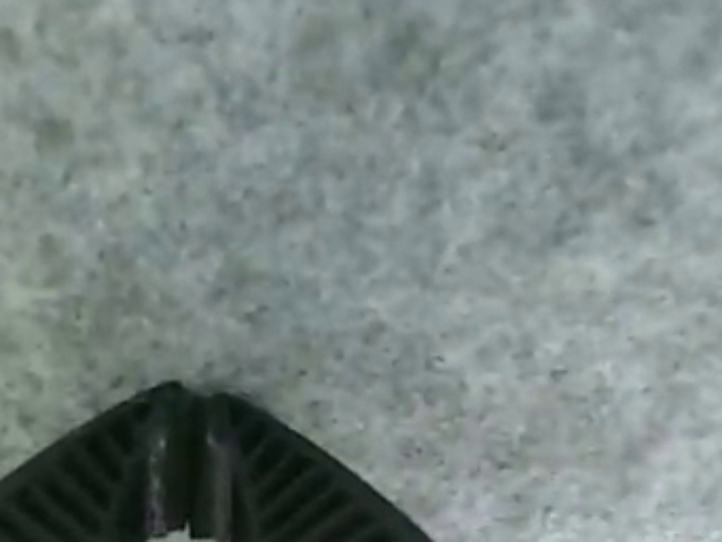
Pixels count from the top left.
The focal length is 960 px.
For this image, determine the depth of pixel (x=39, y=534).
roughly 3.8in
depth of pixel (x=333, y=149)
roughly 5.2in
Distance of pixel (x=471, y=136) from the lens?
roughly 5.2in
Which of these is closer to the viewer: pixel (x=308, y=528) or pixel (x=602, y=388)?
pixel (x=308, y=528)
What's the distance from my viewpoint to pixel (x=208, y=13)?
roughly 4.8in
